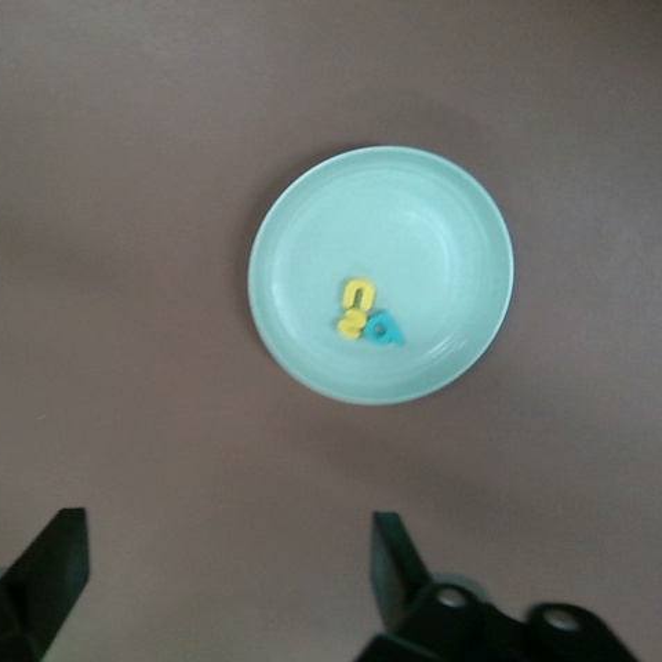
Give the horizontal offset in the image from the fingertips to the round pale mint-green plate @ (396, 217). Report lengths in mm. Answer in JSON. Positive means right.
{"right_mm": 110}
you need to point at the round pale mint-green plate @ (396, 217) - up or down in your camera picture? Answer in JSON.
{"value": "up"}
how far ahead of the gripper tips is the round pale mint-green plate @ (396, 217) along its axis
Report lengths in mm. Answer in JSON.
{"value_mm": 256}
